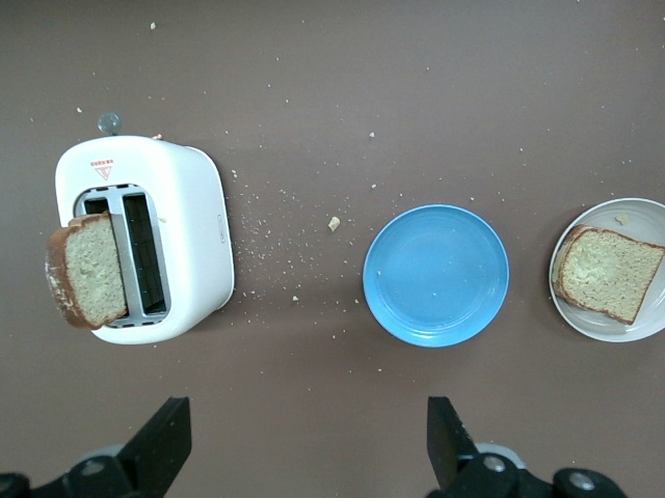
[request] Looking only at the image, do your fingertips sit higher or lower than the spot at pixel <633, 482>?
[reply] Higher
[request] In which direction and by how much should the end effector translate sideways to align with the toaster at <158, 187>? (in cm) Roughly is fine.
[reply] 17 to the left
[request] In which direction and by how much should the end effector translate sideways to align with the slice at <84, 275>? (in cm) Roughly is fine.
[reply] 22 to the left
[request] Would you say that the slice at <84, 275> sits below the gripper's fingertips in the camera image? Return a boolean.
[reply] False
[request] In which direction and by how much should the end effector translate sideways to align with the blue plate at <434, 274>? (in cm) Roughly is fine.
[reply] 15 to the right
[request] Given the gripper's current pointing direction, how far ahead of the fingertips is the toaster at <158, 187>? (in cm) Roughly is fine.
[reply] 25
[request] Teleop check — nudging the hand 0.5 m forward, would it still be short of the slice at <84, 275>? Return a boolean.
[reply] False
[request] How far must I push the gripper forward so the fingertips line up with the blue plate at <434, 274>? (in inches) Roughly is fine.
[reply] 16
